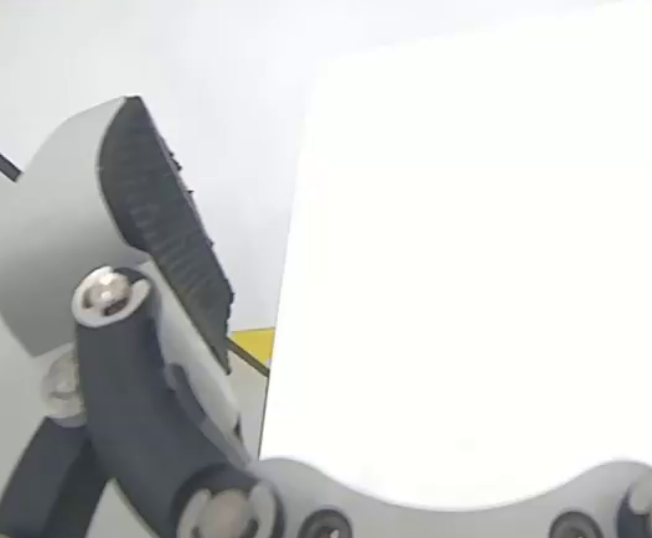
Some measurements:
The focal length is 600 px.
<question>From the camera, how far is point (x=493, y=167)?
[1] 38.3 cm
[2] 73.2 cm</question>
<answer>1</answer>
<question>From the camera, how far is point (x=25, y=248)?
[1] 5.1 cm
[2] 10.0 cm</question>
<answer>2</answer>
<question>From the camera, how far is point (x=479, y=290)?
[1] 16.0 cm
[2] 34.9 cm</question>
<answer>2</answer>
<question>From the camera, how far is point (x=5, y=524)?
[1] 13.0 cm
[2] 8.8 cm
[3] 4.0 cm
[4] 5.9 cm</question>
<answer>2</answer>
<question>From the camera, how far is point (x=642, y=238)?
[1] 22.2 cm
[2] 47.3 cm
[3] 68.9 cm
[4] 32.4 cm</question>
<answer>4</answer>
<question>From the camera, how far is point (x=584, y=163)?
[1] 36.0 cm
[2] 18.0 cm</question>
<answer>1</answer>
